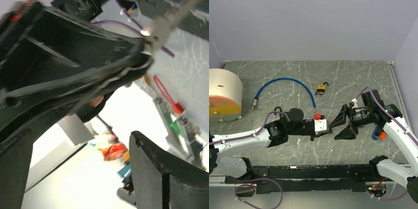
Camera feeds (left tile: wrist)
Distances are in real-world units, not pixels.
1. distance from the point at (x=68, y=174) to the point at (x=90, y=145)?
50.4 centimetres
2. How much distance separates the camera from the point at (x=128, y=42)?
12.5 centimetres
3. Tell me the distance from the viewpoint to the point at (x=77, y=180).
330.6 centimetres
4. What's the z-distance of the point at (x=68, y=174) from the camera?
341.3 centimetres
5. Q: distance between the point at (x=204, y=61) and the point at (x=9, y=168)?
43.3 centimetres
6. which one closer to camera, the point at (x=204, y=61) or the point at (x=90, y=145)?
The point at (x=204, y=61)
